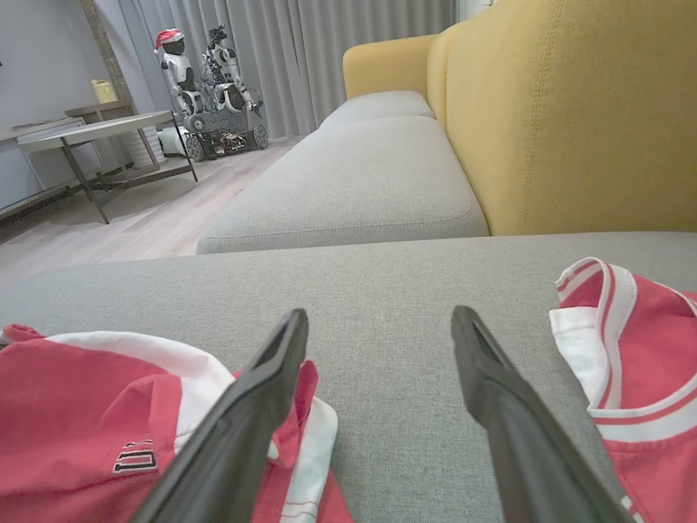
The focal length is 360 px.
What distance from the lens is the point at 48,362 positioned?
232 mm

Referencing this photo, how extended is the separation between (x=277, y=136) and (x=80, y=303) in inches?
144.61

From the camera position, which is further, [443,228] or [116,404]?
[443,228]

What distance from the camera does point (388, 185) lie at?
2.349ft

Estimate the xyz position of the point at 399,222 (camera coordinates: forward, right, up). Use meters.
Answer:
(0.623, 0.089, 0.067)

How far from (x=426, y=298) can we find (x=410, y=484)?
0.17 meters

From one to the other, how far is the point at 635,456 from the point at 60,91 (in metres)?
3.76

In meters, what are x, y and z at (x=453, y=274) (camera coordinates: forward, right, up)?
(0.359, 0.107, -0.014)

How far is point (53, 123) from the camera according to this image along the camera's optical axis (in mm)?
2443

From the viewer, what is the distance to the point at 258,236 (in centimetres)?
67.1

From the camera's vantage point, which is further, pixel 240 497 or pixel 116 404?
pixel 116 404

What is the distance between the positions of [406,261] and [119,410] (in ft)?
0.96

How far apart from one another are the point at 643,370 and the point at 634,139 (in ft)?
1.29

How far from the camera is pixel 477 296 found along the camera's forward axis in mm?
318

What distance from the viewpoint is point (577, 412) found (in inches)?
8.00

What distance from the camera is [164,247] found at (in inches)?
63.19

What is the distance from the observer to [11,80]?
2464mm

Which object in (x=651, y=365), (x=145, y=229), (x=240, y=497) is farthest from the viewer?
(x=145, y=229)

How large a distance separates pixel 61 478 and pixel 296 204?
0.57 m

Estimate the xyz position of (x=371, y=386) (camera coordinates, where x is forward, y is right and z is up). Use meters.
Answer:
(0.246, 0.016, -0.088)

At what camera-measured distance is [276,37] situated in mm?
3447

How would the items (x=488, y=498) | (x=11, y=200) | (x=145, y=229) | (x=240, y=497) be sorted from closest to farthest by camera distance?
(x=240, y=497), (x=488, y=498), (x=145, y=229), (x=11, y=200)

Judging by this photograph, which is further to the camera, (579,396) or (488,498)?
(579,396)
